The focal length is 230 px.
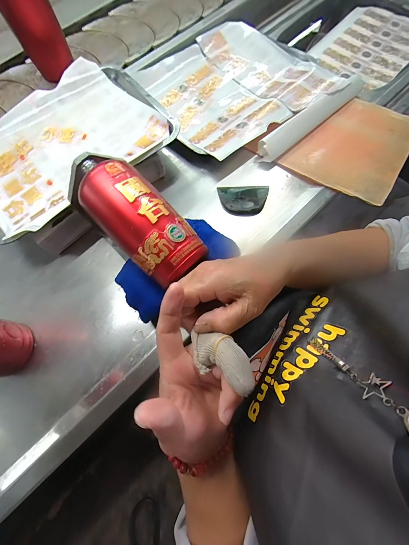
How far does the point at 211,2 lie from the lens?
0.589 metres

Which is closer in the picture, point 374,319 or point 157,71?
point 374,319

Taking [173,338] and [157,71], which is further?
[157,71]

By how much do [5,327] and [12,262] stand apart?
5.79 inches

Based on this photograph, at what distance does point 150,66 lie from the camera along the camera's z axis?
0.512m

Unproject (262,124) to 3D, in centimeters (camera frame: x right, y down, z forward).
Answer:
(10.9, -27.5, 43.5)

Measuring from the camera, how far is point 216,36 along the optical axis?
0.544 metres

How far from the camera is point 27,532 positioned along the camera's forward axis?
408 millimetres

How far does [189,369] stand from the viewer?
19.9cm

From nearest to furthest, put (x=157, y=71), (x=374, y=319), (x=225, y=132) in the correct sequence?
1. (x=374, y=319)
2. (x=225, y=132)
3. (x=157, y=71)

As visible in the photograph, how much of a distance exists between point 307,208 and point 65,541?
2.316 ft

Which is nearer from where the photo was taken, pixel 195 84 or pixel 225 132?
pixel 225 132

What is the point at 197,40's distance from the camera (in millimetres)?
545

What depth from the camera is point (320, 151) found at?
1.384 feet

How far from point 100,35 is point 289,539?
2.883 feet

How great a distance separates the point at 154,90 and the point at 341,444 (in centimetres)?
65.7

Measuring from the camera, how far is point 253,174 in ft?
1.440

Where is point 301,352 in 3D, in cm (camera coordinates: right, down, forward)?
(9.5, 7.8, 22.9)

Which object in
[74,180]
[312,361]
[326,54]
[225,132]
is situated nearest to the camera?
[312,361]

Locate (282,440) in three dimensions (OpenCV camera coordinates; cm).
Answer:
(6.2, 13.3, 18.5)

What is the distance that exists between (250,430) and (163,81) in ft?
2.142

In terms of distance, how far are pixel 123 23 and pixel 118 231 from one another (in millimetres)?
636

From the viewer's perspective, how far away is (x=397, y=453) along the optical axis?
12.5cm
